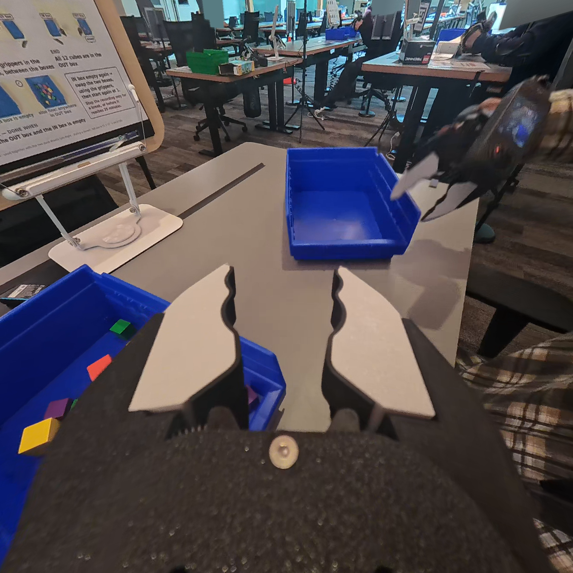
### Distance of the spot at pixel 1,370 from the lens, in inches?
about 10.4 inches

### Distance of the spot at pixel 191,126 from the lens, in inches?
about 131.9 inches

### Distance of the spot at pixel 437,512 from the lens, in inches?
about 1.7 inches

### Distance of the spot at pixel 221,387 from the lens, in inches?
about 2.7 inches

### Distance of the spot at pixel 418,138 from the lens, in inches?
about 99.2 inches

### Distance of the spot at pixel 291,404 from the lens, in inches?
about 11.5 inches

